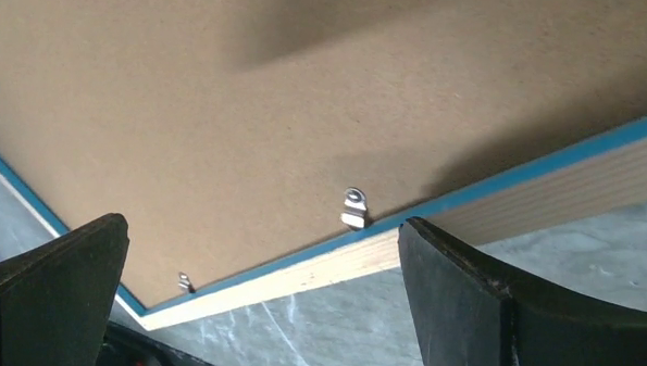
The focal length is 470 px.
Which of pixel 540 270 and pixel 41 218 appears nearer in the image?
pixel 540 270

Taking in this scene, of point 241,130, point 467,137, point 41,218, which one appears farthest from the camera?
point 41,218

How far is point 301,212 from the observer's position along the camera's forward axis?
20.2 centimetres

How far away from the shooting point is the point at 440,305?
114 mm

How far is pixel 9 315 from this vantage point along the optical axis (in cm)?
8.0

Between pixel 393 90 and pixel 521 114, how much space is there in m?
0.04

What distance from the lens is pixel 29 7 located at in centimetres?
21.1

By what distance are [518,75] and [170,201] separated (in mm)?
195

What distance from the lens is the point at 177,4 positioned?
0.16m

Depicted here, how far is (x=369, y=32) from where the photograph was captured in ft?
0.44

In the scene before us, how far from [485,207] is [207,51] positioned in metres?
0.11

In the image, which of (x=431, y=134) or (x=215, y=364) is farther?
(x=215, y=364)

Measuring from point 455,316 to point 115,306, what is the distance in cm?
45.8

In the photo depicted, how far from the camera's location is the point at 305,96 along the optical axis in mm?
160

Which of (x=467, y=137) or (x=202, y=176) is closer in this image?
(x=467, y=137)

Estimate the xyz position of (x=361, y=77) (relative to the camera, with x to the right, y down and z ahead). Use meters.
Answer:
(0.011, -0.032, 0.144)

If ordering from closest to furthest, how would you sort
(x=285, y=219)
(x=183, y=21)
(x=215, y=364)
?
1. (x=183, y=21)
2. (x=285, y=219)
3. (x=215, y=364)

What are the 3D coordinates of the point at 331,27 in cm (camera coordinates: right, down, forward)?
(0.2, -4.6, 13.9)

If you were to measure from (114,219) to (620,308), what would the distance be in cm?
12.2

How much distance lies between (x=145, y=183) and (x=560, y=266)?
20.5 cm

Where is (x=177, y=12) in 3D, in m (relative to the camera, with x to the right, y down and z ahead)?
(-0.053, -0.062, 0.166)

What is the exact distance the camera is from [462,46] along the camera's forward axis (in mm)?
123

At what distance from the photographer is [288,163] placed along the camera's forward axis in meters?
0.19
